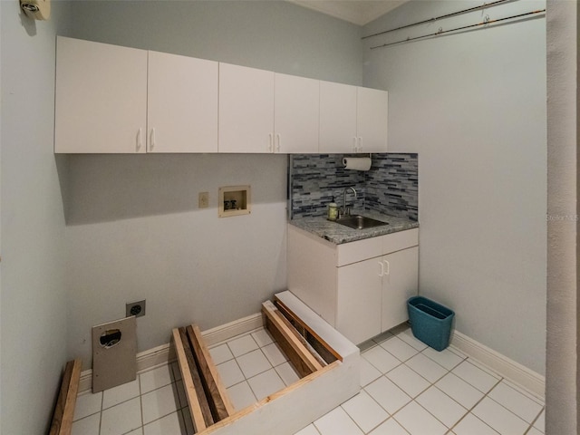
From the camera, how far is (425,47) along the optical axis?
2.31m

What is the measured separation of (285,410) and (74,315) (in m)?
1.41

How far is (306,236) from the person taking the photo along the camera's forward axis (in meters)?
2.33

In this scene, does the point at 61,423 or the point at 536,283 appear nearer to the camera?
the point at 61,423

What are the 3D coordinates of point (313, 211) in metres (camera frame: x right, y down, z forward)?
(0.21, -0.05, 2.64)

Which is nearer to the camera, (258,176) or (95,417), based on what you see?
(95,417)

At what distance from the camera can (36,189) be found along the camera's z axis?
1213 mm

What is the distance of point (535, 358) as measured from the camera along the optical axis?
1876 mm

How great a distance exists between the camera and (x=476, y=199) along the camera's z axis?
2.09 m

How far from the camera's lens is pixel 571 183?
427mm

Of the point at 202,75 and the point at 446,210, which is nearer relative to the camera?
the point at 202,75

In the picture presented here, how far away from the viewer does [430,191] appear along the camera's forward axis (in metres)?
2.37

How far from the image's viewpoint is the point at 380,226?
2.36 meters

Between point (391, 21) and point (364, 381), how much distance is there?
2921 mm

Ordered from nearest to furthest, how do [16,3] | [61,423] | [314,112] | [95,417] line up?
[16,3] < [61,423] < [95,417] < [314,112]

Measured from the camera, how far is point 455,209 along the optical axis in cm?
223

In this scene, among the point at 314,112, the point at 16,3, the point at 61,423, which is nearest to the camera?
the point at 16,3

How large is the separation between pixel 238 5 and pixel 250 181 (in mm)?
1294

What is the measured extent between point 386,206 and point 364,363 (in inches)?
54.6

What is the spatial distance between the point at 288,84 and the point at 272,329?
1917mm

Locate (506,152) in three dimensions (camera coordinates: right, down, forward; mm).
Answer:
(1417, -425, 1912)

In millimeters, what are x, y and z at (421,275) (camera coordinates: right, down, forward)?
(1136, 496, 2514)

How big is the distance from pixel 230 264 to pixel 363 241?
3.47 feet
